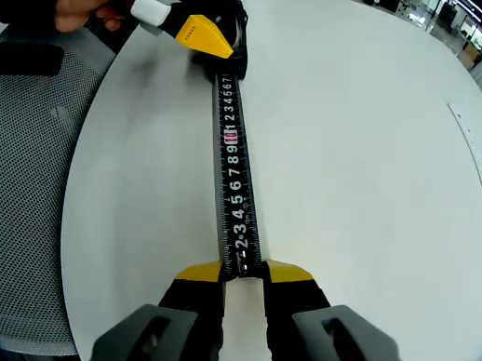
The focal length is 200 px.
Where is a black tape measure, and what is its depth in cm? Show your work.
Position in the image: (236, 212)
Opposite edges: (218, 178), (251, 174)
Size in the image = sqrt((251 - 218)**2 + (178 - 174)**2) = 33 px
Physical size ~ 2.3 cm
Distance from the camera = focal length * physical size / size in the image = 200 * 2.3 / 33 = 13.9 cm
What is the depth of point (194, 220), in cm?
14.0
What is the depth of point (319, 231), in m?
0.133
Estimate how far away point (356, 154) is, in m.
0.156
